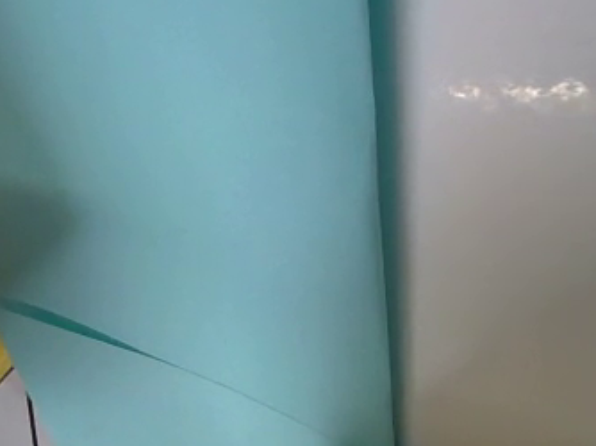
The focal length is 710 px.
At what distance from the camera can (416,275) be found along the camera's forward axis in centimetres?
8.0

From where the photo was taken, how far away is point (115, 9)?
11.0 cm

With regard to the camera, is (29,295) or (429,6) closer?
(429,6)

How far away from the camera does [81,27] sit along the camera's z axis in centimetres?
11.7

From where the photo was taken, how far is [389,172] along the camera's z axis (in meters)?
0.081

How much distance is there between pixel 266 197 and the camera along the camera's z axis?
0.095 meters

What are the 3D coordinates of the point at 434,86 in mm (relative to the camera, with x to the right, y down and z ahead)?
(14, -14, 74)

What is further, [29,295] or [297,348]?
[29,295]

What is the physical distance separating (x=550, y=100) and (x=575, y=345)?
23 mm

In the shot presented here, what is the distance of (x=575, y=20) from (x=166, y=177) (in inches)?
2.63

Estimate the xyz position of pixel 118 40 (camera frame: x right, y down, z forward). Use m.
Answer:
(-0.028, -0.028, 0.111)

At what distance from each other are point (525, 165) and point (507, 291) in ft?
0.043

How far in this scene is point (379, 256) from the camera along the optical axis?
0.275 feet

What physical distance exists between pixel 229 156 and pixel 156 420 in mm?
59

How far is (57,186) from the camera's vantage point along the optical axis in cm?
13.4

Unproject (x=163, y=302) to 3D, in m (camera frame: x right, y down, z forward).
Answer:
(-0.023, 0.014, 0.120)

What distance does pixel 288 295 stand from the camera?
3.79 inches

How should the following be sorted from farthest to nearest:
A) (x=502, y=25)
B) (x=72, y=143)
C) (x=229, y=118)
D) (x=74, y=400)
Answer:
(x=74, y=400) → (x=72, y=143) → (x=229, y=118) → (x=502, y=25)

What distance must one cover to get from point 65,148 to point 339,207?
2.58 inches

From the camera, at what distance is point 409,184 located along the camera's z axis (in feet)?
0.258

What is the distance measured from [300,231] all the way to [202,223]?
2.1 centimetres

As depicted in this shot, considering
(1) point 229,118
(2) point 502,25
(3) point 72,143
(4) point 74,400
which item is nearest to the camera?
(2) point 502,25
